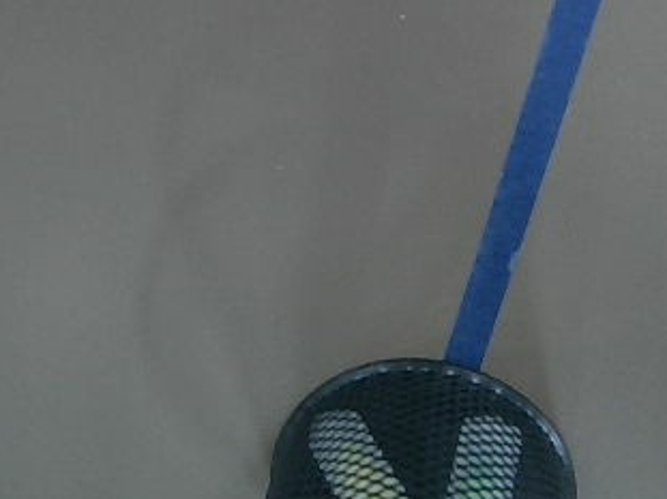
I'd like the distance from the camera to the point at 236,183.
1) 11.8 cm
2) 24.9 cm
3) 52.9 cm
4) 5.6 cm
Answer:
2
How far away does the point at 573,390 sit from the point where this was shot?
1) 51.5 cm
2) 25.9 cm
Answer:
2
Estimate the true distance between the point at 22,9 and the point at 84,11. (in centimetres)
Answer:
1.6 cm
How far from the camera would you say the point at 52,202 is?
1) 92.5 cm
2) 25.9 cm
3) 49.0 cm
4) 174.8 cm
Answer:
2
Find the distance between the point at 236,183 and the point at 573,390.
1) 10.2 cm
2) 32.7 cm
3) 18.3 cm
Answer:
1
